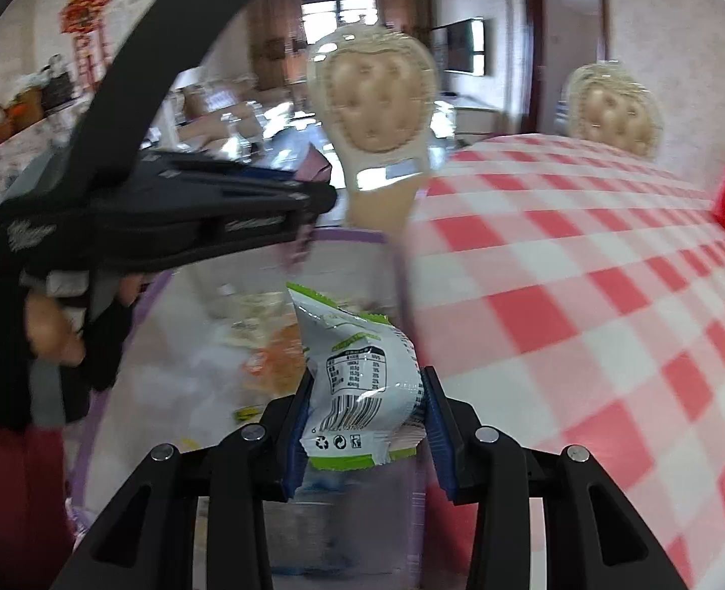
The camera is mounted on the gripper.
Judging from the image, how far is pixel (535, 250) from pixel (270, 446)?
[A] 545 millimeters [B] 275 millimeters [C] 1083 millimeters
B
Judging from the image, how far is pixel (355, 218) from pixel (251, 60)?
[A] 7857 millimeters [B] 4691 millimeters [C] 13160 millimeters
B
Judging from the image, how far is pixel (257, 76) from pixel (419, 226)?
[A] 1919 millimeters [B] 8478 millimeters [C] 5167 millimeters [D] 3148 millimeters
C
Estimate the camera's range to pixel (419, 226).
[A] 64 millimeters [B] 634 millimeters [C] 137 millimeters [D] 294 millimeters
D
